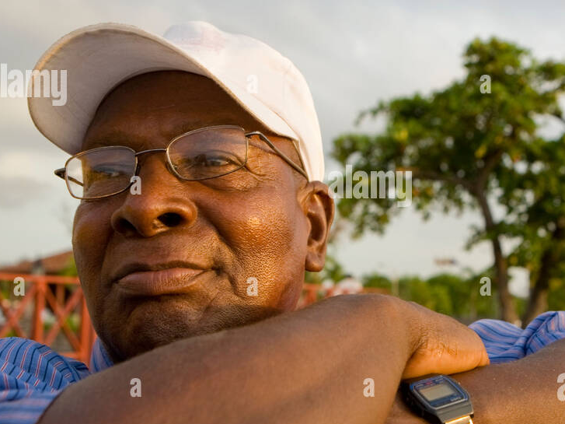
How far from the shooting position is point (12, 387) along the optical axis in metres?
1.24

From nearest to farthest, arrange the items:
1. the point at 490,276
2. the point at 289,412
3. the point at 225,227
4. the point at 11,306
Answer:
the point at 289,412 < the point at 225,227 < the point at 11,306 < the point at 490,276

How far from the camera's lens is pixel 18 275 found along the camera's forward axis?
6766 mm

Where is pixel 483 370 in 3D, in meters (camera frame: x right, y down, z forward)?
(0.45, 0.36, 1.46)

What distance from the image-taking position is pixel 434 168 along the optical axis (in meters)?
15.0

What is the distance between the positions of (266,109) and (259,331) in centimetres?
73

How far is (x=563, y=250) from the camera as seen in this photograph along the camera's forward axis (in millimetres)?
13392

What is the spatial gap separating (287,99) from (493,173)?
13.7m

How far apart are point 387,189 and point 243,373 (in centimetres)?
1387

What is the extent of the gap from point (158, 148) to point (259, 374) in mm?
764

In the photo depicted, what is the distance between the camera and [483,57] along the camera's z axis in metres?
14.7

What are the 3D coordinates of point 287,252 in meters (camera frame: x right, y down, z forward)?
(0.01, 0.10, 1.62)

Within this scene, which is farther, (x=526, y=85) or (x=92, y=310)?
(x=526, y=85)

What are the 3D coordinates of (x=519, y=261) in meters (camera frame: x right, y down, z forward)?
(4.99, 1.05, 13.53)

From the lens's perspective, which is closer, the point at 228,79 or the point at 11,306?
the point at 228,79

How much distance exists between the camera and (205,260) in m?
1.50

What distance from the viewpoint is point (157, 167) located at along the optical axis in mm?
1605

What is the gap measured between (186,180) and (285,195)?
25 cm

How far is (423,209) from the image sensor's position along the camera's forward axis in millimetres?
15757

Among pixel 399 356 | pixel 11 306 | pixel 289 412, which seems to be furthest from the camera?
pixel 11 306

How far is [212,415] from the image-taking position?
38.8 inches

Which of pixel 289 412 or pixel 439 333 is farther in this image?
pixel 439 333

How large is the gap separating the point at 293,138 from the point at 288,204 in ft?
0.63
